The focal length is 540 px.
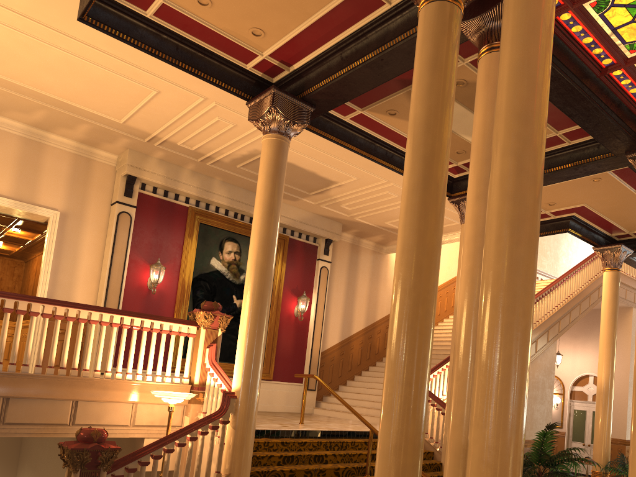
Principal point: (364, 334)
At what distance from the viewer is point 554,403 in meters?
19.5

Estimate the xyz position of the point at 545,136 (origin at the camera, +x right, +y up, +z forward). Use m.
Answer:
(1.20, 1.31, 3.57)

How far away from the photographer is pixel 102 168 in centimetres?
1037

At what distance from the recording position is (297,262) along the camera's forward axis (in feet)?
43.1

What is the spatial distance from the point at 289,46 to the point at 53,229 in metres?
5.94

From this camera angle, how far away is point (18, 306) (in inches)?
242

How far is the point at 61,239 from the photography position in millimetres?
9894

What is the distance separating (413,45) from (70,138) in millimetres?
7235

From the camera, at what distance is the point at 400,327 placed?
401cm

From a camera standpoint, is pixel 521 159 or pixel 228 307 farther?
pixel 228 307

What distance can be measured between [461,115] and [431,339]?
15.8 ft

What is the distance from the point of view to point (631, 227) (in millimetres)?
11626

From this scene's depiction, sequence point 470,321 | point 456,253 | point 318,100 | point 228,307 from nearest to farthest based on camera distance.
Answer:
point 470,321 < point 318,100 < point 228,307 < point 456,253

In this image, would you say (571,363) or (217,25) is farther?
(571,363)

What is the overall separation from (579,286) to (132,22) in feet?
42.5

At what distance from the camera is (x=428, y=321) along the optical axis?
403 cm

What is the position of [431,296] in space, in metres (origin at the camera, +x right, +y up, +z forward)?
(0.53, 0.29, 4.05)

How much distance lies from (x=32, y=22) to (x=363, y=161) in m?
5.19

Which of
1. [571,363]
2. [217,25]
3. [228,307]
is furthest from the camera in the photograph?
[571,363]

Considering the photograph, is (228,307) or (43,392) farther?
(228,307)

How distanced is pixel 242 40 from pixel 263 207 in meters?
1.93

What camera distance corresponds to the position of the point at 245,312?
22.1ft

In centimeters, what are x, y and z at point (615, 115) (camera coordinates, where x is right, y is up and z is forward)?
(319, 278, 684)
